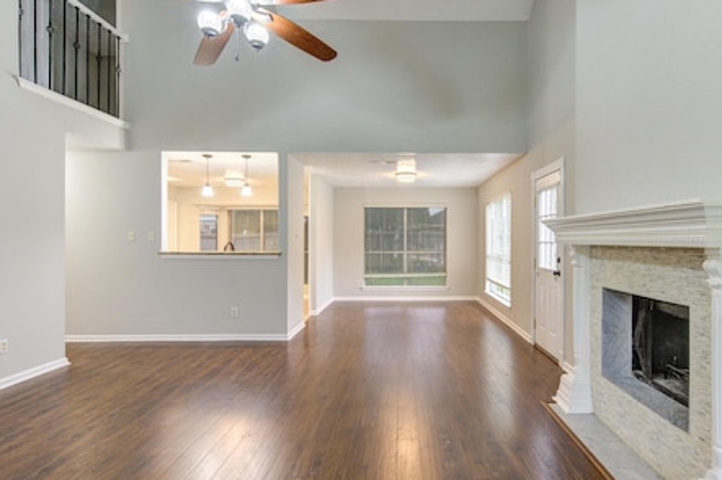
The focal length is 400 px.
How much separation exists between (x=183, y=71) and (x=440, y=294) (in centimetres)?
592

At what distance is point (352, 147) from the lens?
511 centimetres

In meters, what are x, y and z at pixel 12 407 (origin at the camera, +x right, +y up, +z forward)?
(-2.60, -1.27, 3.35)

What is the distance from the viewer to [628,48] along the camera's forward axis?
2.26 m

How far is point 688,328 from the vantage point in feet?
6.32

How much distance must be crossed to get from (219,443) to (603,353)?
2558 millimetres

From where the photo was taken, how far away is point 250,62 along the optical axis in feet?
16.9

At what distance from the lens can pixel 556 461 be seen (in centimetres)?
217

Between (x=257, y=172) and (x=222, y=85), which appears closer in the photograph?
(x=222, y=85)

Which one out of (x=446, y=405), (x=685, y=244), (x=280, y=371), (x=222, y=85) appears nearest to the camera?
(x=685, y=244)

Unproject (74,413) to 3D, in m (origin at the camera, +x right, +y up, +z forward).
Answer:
(-2.06, -1.27, 3.18)

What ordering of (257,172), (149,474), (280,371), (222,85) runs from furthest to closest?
(257,172), (222,85), (280,371), (149,474)

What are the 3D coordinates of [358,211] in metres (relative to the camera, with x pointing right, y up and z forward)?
(0.01, 0.60, 8.55)

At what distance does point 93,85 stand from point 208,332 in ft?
11.7

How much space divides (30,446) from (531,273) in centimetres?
464

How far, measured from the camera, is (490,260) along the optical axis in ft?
23.7

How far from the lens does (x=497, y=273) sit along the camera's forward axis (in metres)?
6.83

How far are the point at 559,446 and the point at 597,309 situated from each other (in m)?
0.95

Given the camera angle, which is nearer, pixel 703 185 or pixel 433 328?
pixel 703 185

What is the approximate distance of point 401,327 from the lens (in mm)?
5837

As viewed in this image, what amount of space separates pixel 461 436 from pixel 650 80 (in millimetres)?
2365

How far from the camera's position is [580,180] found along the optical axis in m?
2.84
